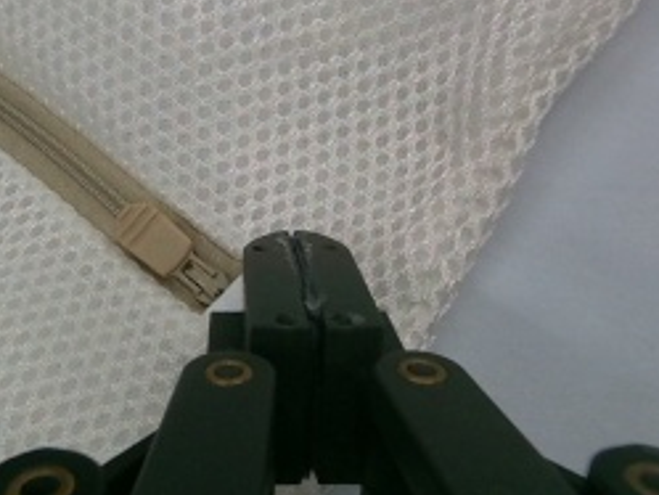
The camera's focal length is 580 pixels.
point (358, 369) to the slider @ (154, 239) straight line ... 4 centimetres
depth of the slider @ (154, 239) ... 10 centimetres
viewer distance to point (358, 369) ... 7 centimetres
nearest to cam (point (602, 51)|point (128, 144)) ... Point (128, 144)
point (128, 144) / point (655, 181) distance ... 10 centimetres
point (123, 157) distance from viewpoint ... 11 centimetres
point (197, 334) range from camera ... 9 centimetres
camera-nearest of point (469, 416) and point (655, 181) ... Point (469, 416)
